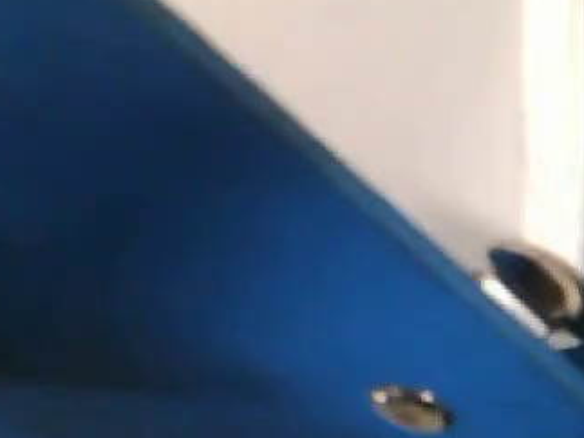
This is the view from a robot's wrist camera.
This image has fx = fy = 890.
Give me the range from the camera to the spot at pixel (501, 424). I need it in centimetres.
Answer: 8.8
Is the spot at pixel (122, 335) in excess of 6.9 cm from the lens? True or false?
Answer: True.
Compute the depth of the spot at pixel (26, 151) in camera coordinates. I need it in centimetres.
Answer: 8.4
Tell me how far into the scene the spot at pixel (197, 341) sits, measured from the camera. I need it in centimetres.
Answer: 9.6
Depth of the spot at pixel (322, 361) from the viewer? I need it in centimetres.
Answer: 9.1
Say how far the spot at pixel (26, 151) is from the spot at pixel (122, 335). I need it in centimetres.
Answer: 2.7
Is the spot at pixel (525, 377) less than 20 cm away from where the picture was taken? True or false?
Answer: True.
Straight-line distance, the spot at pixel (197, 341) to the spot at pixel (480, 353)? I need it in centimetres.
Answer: 3.0
